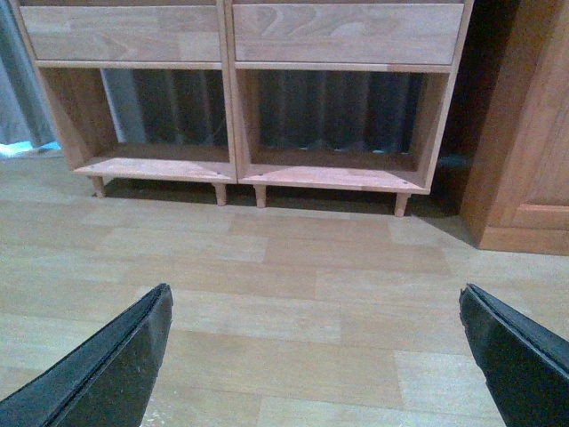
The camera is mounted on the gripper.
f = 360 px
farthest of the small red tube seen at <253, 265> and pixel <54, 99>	small red tube not found
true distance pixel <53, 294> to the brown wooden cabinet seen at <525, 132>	119.1 centimetres
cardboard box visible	N
